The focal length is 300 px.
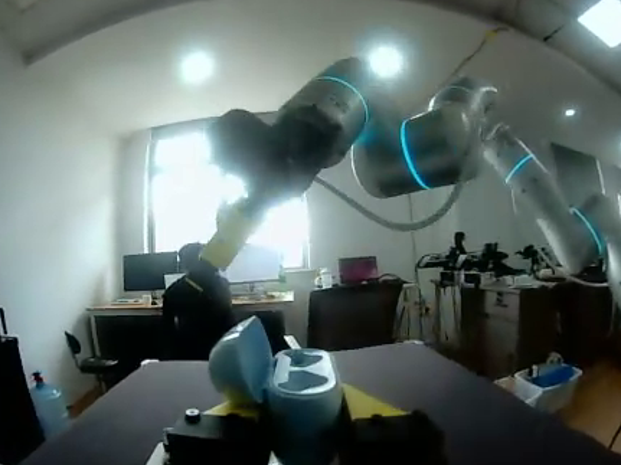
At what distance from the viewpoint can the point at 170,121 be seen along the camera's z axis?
2.71 metres

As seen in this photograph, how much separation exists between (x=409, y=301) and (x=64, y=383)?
2.99 m

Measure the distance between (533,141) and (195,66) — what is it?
339.0cm

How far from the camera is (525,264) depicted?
2.33 metres

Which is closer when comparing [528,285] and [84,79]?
[528,285]

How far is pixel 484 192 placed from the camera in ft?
9.04

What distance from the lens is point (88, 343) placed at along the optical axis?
1.87m

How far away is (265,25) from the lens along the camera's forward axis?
1661mm

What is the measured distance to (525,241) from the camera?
2.60 meters

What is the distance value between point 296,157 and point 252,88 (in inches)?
97.90

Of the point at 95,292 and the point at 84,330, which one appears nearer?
the point at 84,330

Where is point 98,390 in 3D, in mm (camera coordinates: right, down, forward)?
(-1756, 1238, 1786)

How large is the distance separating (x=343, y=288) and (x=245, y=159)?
102.6 cm

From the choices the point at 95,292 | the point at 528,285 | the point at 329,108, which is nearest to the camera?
the point at 329,108

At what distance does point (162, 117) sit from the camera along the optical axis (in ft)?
8.54

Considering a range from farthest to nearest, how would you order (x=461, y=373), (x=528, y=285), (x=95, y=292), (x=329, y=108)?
(x=95, y=292), (x=528, y=285), (x=461, y=373), (x=329, y=108)

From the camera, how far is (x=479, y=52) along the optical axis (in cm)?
179.5

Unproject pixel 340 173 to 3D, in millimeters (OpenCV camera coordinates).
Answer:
(294, -581, 2923)

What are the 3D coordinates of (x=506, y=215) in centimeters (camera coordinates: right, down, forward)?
(204.8, -24.6, 270.9)

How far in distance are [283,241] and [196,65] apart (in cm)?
171.2

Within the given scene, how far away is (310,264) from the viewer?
2.75 m

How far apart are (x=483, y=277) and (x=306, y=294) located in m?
1.46

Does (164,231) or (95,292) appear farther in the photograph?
(164,231)
